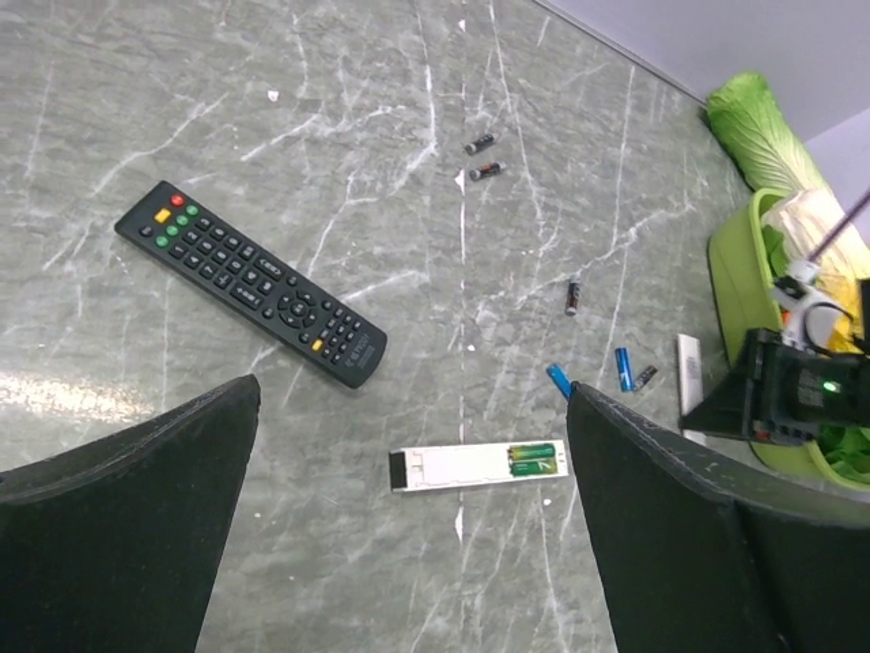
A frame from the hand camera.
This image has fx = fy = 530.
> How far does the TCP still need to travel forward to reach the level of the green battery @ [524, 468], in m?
0.099 m.
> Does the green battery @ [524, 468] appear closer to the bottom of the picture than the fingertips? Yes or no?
Yes.
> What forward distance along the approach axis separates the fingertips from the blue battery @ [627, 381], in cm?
21.5 cm.
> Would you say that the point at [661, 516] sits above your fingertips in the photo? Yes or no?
No.
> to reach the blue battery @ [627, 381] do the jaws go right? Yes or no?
Yes.
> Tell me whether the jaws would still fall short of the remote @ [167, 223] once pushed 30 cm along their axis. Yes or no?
No.
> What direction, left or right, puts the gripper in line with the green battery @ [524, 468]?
Right.
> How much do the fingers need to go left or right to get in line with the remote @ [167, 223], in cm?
Left 16.6 cm.
